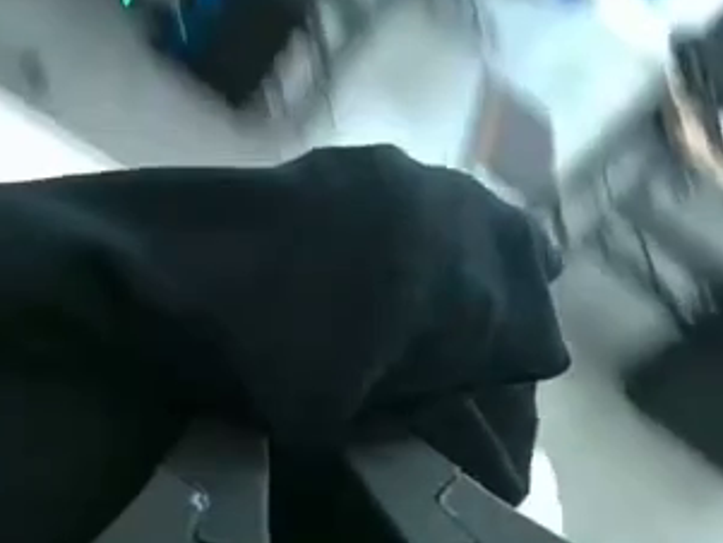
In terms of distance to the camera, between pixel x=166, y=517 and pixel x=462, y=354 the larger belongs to pixel x=462, y=354.
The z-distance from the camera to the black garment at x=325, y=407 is 9.1 cm.
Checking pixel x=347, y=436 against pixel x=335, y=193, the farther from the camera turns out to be pixel x=335, y=193.
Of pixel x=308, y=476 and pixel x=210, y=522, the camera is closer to pixel x=210, y=522.
